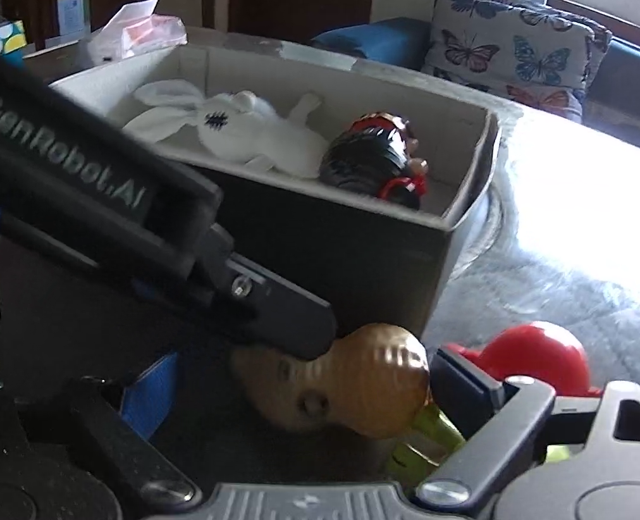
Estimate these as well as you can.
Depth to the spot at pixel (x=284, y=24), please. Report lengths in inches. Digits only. 92.4
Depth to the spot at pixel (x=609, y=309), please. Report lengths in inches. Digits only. 10.0
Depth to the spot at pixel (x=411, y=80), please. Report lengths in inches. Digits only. 22.7
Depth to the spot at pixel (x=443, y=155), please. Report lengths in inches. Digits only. 13.3
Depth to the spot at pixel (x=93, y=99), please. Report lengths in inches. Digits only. 12.4
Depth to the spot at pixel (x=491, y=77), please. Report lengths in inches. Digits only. 56.7
